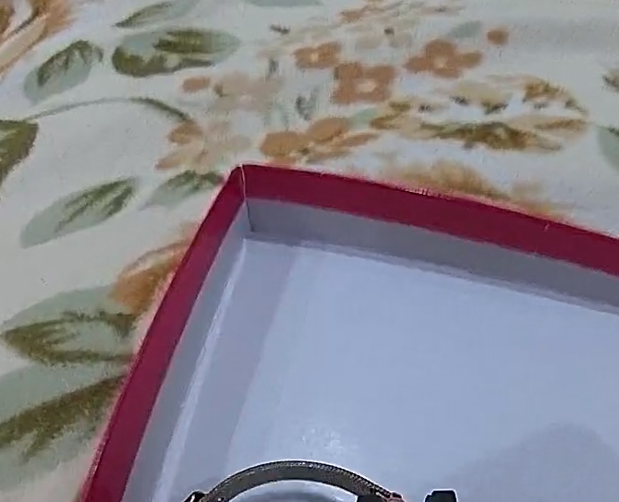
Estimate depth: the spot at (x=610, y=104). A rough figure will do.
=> Roughly 25 cm.
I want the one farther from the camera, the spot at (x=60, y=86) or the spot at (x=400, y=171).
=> The spot at (x=60, y=86).
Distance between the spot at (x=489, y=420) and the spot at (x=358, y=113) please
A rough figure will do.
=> Roughly 15 cm.
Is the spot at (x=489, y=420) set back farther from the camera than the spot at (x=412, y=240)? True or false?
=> False.
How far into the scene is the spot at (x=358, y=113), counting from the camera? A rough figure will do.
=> Roughly 25 cm.
